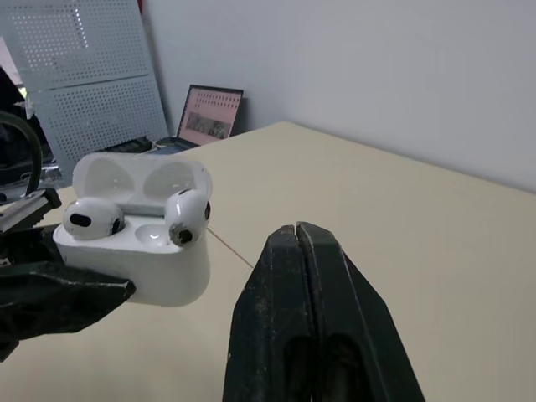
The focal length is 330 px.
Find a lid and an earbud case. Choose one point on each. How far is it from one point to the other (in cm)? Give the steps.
Lid: at (136, 182), depth ≈ 13.5 cm
Earbud case: at (170, 274), depth ≈ 12.5 cm
Offset in the image plane ≈ 4.0 cm
Depth offset = 13.5 − 12.5 = 1.0 cm
Straight-line distance = √(offset in the image plane² + depth offset²) = √(4.0² + 1.0²) = 4.1 cm
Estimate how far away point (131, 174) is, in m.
0.135
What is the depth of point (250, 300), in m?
0.065
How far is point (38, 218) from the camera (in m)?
0.162
